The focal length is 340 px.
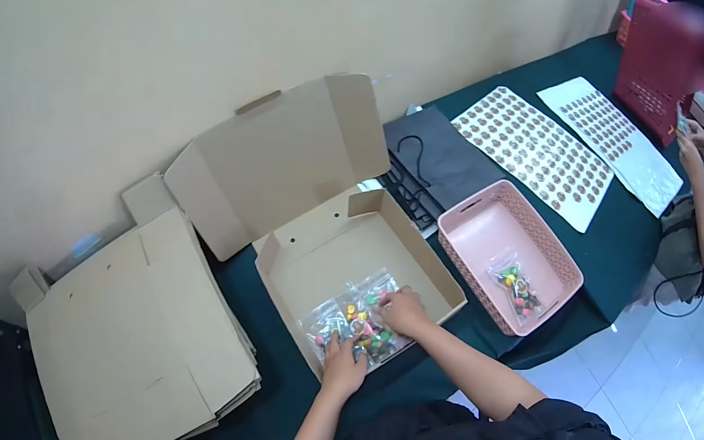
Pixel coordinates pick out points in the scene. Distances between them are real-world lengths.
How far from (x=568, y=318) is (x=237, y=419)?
77.7 centimetres

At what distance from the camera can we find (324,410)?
0.468m

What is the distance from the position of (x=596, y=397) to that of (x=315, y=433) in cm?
149.1

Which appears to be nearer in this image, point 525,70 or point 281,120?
point 281,120

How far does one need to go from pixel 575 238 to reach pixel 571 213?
8.1 centimetres

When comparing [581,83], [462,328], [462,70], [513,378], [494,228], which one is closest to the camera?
[513,378]

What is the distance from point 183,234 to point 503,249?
69.5cm

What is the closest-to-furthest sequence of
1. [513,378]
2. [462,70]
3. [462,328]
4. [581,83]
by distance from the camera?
[513,378], [462,328], [462,70], [581,83]

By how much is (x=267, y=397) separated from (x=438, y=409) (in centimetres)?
34.1

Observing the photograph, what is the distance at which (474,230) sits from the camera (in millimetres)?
789

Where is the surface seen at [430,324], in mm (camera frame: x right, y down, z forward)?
(128, 173, 531)

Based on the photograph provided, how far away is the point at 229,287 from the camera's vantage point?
73.0 cm

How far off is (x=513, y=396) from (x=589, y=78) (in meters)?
1.326

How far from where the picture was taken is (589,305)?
0.669m

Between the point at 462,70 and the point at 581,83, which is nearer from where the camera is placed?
the point at 462,70

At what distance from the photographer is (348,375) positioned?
0.522m

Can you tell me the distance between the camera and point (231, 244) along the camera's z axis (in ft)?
2.444

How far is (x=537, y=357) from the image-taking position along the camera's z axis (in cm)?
81.2

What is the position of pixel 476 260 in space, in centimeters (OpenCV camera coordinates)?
(28.5, 9.4, 74.4)

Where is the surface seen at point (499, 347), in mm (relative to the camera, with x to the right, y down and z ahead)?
(323, 281, 658)

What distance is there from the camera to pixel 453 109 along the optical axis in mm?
945

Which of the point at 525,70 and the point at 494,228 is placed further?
the point at 525,70

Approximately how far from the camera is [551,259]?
71.6 centimetres
